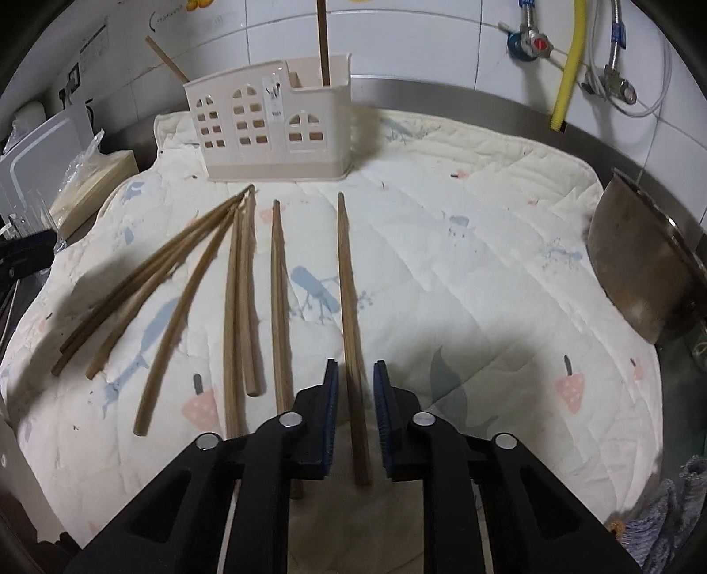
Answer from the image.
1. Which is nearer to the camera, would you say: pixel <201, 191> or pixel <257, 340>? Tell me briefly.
Pixel <257, 340> is closer.
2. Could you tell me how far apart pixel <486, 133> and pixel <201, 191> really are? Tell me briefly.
That's roughly 37.0 centimeters.
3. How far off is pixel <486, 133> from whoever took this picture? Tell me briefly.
Roughly 27.0 centimeters.
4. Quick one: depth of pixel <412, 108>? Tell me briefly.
Close to 28.1 centimeters.
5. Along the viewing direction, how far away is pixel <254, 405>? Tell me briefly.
The camera is 12.2 centimeters from pixel <254, 405>.
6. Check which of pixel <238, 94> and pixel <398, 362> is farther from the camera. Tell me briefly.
Pixel <238, 94> is deeper.
